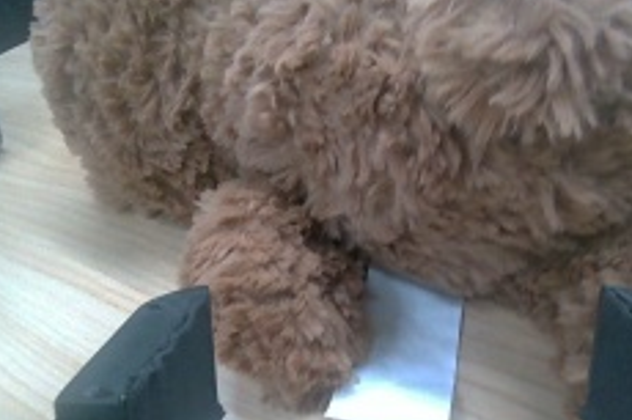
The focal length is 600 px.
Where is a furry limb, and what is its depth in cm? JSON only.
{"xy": [270, 314], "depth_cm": 17.3}
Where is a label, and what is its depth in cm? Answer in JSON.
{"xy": [402, 355], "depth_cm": 18.7}
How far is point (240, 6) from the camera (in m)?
0.187
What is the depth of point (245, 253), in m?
0.180
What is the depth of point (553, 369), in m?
0.182
